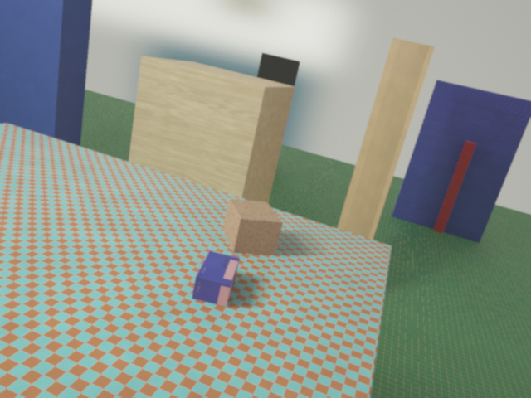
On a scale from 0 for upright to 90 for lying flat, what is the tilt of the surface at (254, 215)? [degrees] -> 89
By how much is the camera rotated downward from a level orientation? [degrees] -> 18
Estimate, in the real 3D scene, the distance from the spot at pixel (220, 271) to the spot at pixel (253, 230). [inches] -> 5.6
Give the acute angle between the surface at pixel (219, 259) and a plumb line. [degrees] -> 90
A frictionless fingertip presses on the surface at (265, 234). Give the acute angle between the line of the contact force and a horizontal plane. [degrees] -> 0
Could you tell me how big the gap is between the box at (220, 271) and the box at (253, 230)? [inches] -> 3.0
